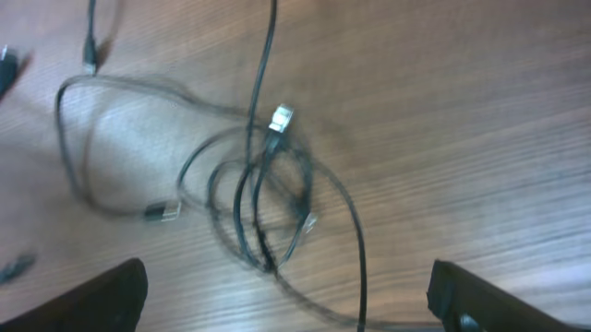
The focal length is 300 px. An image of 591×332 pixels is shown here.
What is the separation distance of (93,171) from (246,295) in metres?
0.17

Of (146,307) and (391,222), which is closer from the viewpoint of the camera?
(391,222)

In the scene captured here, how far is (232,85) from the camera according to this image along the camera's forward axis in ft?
0.74

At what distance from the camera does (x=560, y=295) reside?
0.710 ft

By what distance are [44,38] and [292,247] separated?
0.26 meters

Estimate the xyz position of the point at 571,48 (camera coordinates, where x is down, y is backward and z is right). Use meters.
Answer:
(-0.075, -0.190, 0.178)

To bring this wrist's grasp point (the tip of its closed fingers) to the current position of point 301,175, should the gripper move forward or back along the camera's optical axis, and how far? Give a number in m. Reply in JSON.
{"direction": "forward", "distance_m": 0.135}

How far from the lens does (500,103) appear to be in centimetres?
20.1

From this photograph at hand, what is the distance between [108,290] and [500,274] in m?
0.25

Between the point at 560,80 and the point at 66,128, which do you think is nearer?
the point at 560,80

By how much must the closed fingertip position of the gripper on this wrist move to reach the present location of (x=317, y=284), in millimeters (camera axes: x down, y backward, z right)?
(62, -148, 20)

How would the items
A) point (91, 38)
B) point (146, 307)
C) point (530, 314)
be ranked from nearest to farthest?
point (530, 314)
point (91, 38)
point (146, 307)

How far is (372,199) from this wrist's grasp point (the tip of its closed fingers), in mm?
143

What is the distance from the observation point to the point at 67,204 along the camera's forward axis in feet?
0.87

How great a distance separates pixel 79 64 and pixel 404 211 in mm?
282

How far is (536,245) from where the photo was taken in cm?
21.3

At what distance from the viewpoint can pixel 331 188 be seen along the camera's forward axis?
0.23m

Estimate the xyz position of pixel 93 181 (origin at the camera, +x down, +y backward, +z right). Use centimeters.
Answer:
(1.4, -25.7, -17.2)

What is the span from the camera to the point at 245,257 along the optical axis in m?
0.25

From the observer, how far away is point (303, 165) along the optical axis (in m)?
0.23

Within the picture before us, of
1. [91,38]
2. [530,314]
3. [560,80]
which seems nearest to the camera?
[530,314]

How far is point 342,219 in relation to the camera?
23.1cm

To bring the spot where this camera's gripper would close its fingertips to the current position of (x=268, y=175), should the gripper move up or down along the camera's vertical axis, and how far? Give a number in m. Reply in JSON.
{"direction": "up", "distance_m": 0.027}

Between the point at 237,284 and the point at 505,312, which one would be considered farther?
the point at 237,284

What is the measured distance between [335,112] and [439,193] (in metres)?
0.10

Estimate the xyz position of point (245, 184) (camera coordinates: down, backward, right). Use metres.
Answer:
(0.016, -0.237, -0.037)

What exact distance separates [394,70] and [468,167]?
0.09 metres
